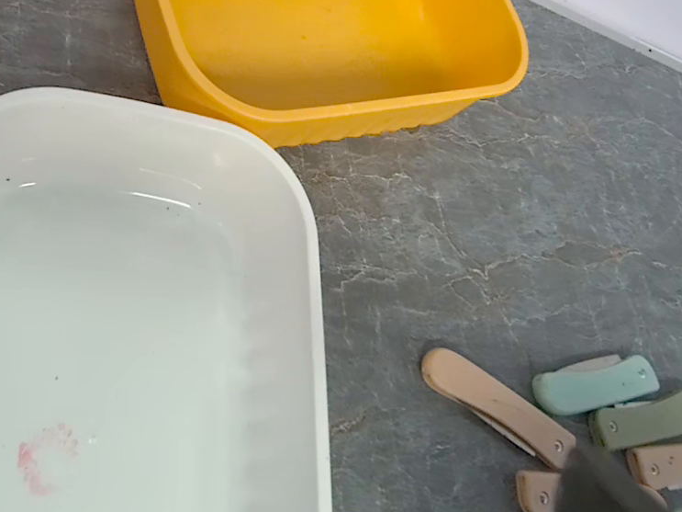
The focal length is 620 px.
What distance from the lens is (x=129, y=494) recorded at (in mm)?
278

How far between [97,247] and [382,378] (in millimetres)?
166

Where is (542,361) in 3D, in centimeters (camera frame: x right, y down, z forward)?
(11.8, 5.5, 42.2)

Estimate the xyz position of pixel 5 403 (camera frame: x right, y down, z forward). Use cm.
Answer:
(-14.4, 5.9, 25.8)

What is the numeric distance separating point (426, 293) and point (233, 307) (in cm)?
12.5

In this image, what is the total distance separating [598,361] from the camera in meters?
0.441

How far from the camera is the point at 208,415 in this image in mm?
305

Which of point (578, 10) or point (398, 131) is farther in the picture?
point (578, 10)

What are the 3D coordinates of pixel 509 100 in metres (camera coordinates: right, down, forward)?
(0.125, -0.113, 0.487)

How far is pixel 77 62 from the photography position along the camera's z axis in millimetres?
318

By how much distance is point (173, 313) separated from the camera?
308mm

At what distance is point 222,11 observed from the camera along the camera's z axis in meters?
0.375

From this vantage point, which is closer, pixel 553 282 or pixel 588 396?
pixel 588 396

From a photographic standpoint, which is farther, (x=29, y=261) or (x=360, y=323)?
(x=360, y=323)

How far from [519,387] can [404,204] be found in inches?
4.64

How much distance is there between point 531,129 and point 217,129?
0.289m

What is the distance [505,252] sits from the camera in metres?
0.435

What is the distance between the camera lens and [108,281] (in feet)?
0.966

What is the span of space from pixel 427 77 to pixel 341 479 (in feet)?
0.849

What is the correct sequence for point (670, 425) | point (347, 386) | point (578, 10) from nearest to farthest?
point (347, 386) → point (670, 425) → point (578, 10)

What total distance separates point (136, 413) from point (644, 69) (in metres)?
0.527

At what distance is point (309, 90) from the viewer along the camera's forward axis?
39.2 centimetres

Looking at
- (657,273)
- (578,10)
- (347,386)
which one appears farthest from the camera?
(578,10)
